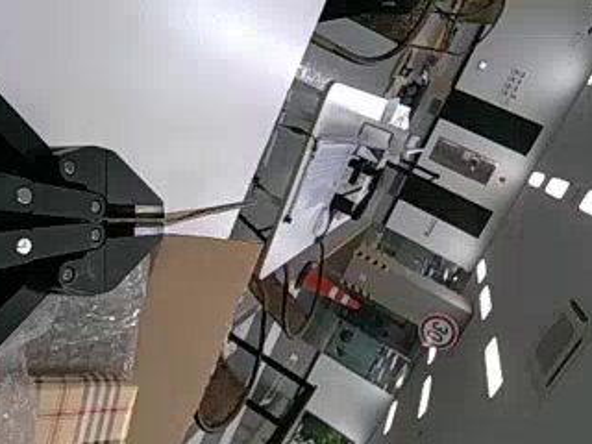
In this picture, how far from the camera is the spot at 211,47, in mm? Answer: 369 millimeters.
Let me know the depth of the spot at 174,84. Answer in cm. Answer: 35.1 centimeters.
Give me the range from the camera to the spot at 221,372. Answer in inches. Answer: 66.2 inches.
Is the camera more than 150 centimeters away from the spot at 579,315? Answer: Yes.
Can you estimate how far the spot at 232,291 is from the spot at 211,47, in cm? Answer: 22.6 centimeters.
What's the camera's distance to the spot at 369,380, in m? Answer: 10.312 meters.
